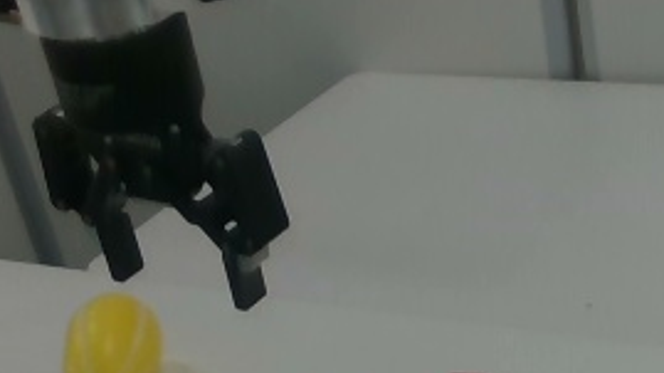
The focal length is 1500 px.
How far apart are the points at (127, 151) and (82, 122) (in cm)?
4.0
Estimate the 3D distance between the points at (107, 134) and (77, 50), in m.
0.044
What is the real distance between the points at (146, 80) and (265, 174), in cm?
7.8
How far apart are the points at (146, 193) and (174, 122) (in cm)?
6.0
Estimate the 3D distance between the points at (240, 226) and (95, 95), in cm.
9.9
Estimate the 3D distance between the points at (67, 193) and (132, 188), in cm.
5.3
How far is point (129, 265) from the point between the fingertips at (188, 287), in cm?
4.4
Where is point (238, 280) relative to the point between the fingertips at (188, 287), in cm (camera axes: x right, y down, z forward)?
3.7, -0.1, -4.0
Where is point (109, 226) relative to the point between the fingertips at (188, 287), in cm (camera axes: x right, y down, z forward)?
-4.5, -3.5, -0.5
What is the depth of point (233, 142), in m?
0.786
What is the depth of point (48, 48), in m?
0.770
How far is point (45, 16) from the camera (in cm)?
73.6
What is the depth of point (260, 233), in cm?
80.4
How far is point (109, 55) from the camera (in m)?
0.752
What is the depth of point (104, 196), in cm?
83.6
